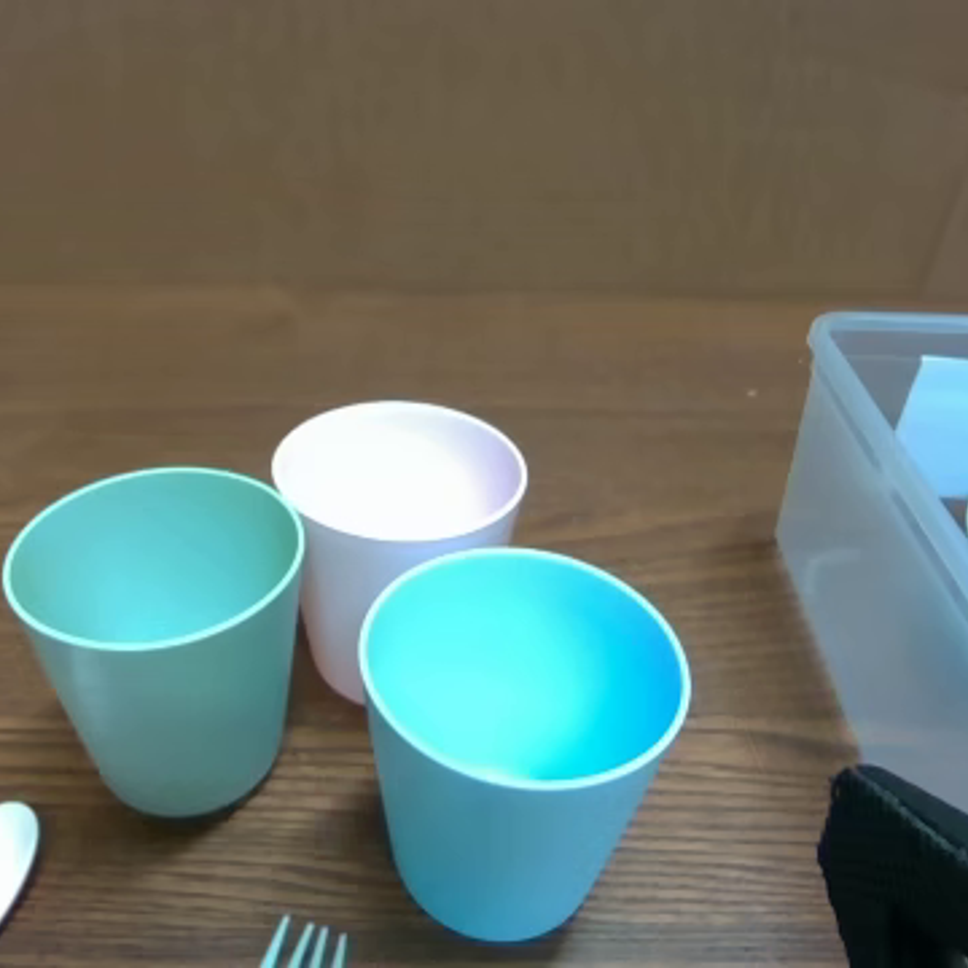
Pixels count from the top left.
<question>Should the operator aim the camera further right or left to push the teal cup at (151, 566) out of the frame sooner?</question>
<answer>right</answer>
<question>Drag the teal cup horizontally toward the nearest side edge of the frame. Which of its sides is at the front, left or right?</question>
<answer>left</answer>
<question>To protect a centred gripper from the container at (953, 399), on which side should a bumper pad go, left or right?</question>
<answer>right</answer>
